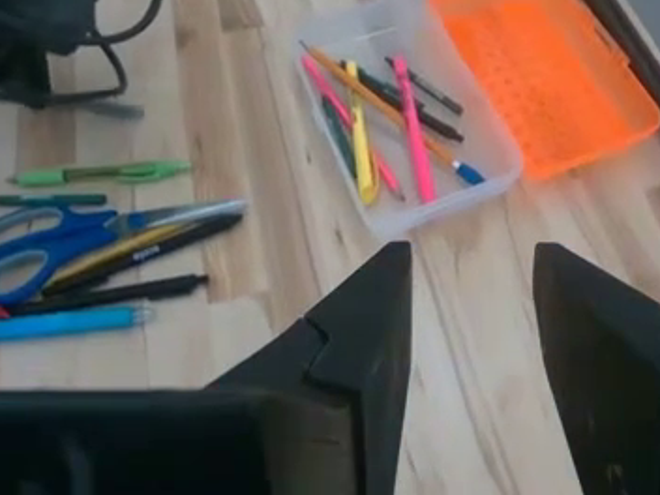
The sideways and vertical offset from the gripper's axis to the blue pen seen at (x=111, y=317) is 0.219 meters left and 0.189 meters down.
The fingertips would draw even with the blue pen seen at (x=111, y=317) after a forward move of 0.254 meters.
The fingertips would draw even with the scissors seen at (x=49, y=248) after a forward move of 0.289 meters.
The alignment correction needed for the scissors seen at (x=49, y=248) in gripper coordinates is 0.274 meters left and 0.155 meters down.
